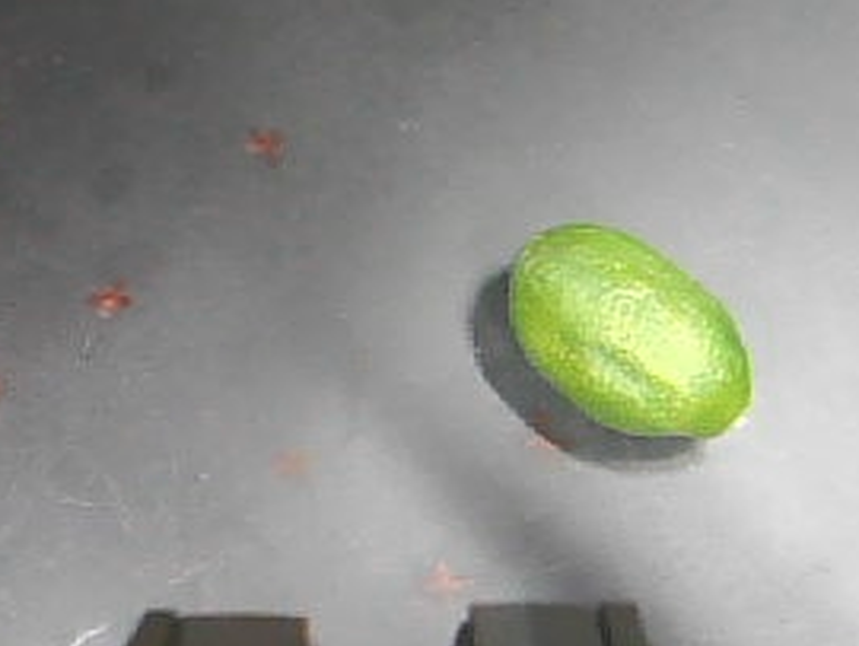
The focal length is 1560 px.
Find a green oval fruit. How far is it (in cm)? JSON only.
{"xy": [609, 316], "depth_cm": 46.3}
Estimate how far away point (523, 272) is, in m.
0.478
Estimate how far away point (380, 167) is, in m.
0.523
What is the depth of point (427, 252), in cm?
51.4
